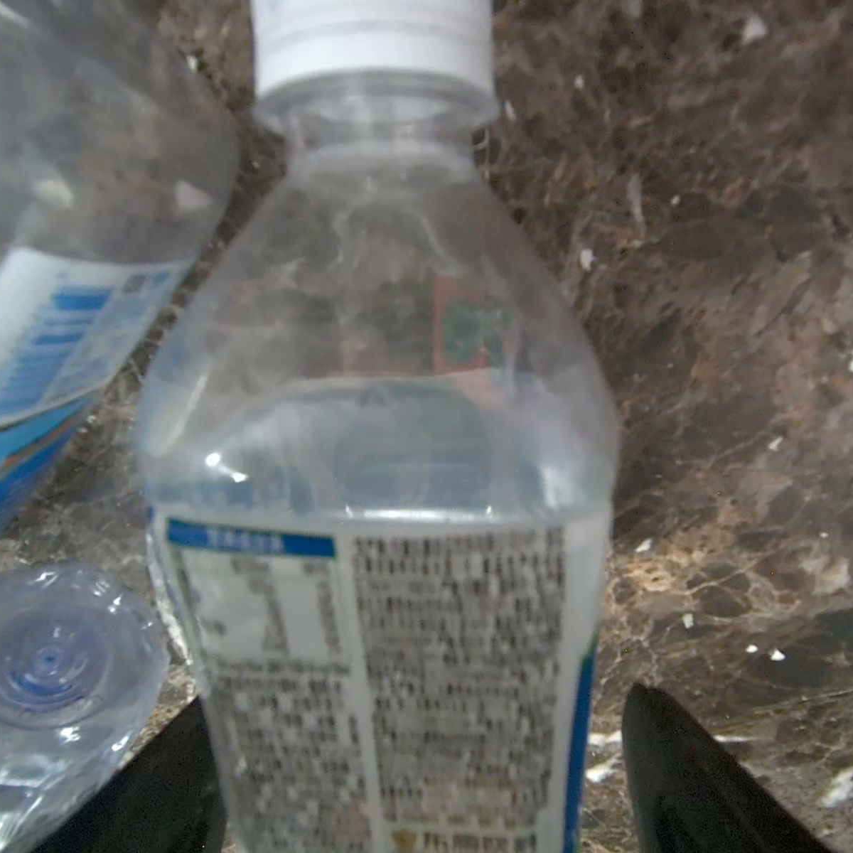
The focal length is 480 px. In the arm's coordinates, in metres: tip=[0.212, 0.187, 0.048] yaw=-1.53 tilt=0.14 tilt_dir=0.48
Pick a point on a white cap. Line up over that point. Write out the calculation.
White cap: at (313, 37)
Going straight down, the gripper lands at: (431, 587)
Gap right in the image ≈ -0.011 m
Gap up in the image ≈ 0.101 m
Image right, in the arm's axes = (cos(yaw), sin(yaw)) = (cos(-1.53), sin(-1.53)) = (0.041, -0.999)
Image up, in the arm's axes = (-sin(yaw), cos(yaw)) = (0.999, 0.041)
Move = gap right · image right + gap up · image up = -0.011 · (0.041, -0.999) + 0.101 · (0.999, 0.041) = (0.100, 0.015) m
Target = tip + move = (0.212, 0.187) + (0.100, 0.015) = (0.312, 0.202) m
Distance to move = √(0.100² + 0.015²) = 0.101 m
Lined up before the move (within 0.02 m)? 0.101 ≥ 0.02, so no
